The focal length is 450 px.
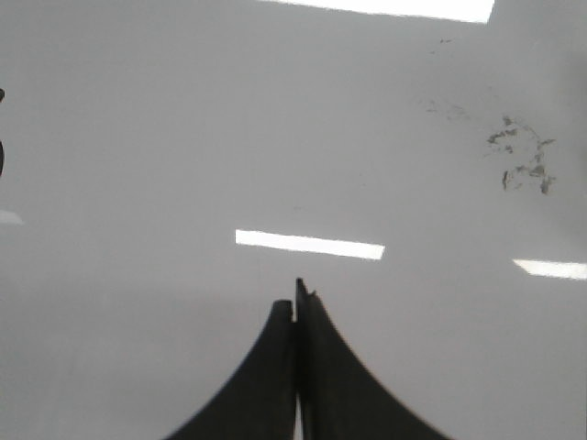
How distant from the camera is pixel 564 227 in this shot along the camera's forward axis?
33.7 cm

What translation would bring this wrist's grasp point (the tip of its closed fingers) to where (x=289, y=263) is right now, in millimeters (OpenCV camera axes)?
(-6, 7, 211)

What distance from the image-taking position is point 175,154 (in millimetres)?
337

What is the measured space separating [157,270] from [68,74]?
0.540 ft

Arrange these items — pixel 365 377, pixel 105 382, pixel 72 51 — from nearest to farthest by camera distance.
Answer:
pixel 365 377 < pixel 105 382 < pixel 72 51

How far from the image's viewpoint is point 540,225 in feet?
1.103

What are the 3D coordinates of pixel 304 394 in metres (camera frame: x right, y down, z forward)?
(0.002, 0.037, 0.091)

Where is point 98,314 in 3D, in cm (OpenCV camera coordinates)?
(-14.1, 7.4, 32.1)

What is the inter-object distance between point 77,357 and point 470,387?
276mm

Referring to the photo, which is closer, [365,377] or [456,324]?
[365,377]

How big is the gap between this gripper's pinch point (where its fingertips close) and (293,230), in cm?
21.4

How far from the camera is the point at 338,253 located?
329 mm

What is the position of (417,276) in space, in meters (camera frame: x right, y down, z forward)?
(0.088, 0.048, 0.328)

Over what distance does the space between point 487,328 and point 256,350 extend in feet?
0.929

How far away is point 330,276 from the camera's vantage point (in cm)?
32.7

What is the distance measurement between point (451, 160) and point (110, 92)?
0.263 metres

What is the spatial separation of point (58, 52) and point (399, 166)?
0.274 metres

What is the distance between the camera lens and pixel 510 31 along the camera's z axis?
1.159 ft

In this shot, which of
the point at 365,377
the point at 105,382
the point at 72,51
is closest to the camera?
the point at 365,377

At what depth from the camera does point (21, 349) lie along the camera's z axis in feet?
1.042

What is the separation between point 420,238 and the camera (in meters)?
0.332

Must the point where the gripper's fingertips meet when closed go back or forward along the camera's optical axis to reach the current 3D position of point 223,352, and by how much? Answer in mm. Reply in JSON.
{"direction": "forward", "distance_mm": 202}

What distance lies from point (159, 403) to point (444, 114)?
296mm

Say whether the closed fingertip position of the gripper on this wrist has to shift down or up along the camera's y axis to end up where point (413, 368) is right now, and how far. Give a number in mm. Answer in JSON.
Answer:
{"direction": "down", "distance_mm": 80}

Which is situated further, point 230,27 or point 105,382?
point 230,27

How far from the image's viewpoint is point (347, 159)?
13.34 inches
